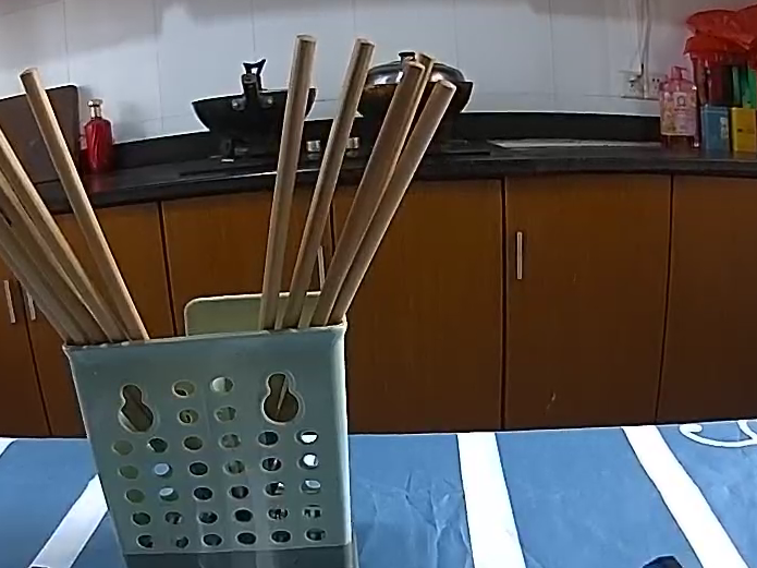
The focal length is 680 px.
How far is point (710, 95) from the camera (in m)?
1.701
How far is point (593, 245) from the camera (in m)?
1.445
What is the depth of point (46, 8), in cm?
172.3
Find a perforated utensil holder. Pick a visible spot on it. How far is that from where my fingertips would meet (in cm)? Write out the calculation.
Where the fingertips would meet: pixel (360, 561), depth ≈ 12.9 cm
Perforated utensil holder: pixel (219, 432), depth ≈ 31.2 cm
Forward = object depth - fingertip depth = 31.2 - 12.9 = 18.3 cm
Right of the fingertips ≈ -6.5 cm
Down from the fingertips ≈ -1.0 cm
Total distance = √(forward² + right² + down²) = √(18.3² + (-6.5)² + (-1.0)²) = 19.4 cm
